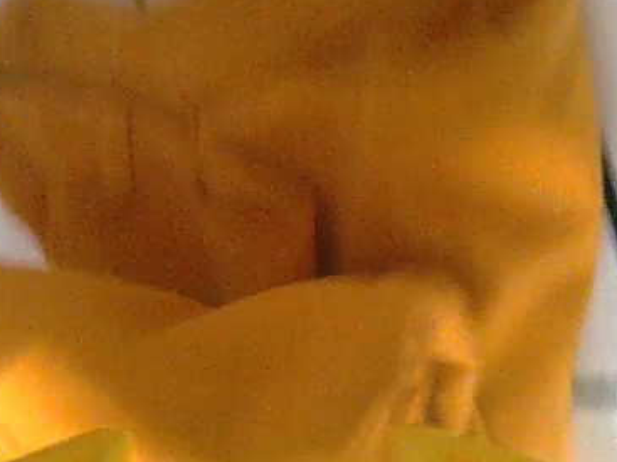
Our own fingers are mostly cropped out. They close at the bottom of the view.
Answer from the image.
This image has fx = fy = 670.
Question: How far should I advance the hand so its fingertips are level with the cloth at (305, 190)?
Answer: 9.3 centimetres

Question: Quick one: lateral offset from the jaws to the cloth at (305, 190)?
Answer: Right 1.4 centimetres

